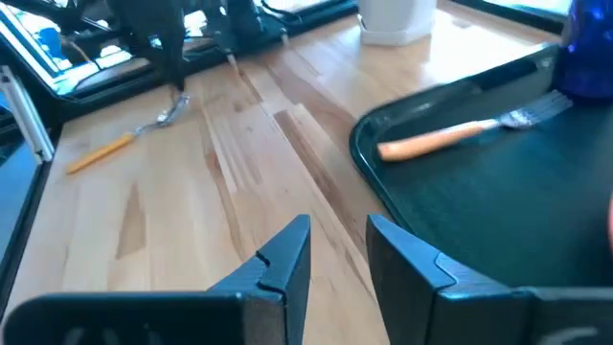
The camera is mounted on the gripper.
1. To make the centring error on the tray at (501,197) worse, should the camera be rotated right or left?
left
2. Does the part of the tray at (501,197) fall inside the right half of the frame?
yes
